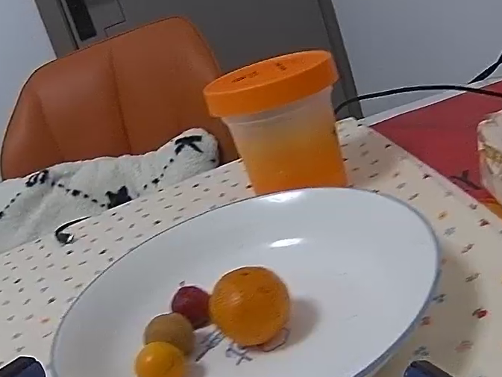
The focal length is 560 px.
Moving the small red fruit at (189, 301) over to the white blue-rimmed plate at (355, 257) requires a horizontal shift in the frame to the right.
To place the small orange fruit at (251, 304) at the white blue-rimmed plate at (355, 257), the robot would have to move it horizontally to the right in the image.
